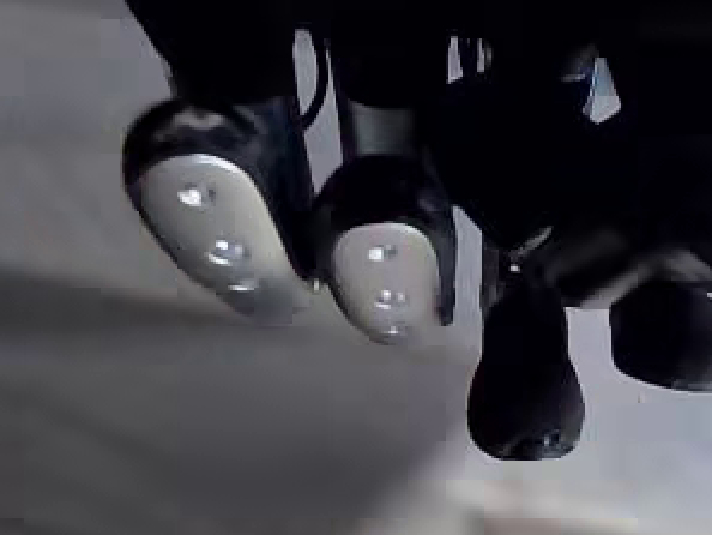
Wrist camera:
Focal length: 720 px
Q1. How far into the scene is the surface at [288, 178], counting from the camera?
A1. It's 0.102 m away.

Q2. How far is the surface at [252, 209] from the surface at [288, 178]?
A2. Best guess: 0.007 m.

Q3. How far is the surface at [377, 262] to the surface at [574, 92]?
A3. Somewhere around 0.034 m.

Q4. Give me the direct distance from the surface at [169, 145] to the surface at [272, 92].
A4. They're about 0.013 m apart.

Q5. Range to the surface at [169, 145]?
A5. I'd estimate 0.093 m.

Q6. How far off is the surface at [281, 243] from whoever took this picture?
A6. Close to 0.105 m.

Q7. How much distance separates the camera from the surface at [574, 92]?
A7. Looks like 0.088 m.

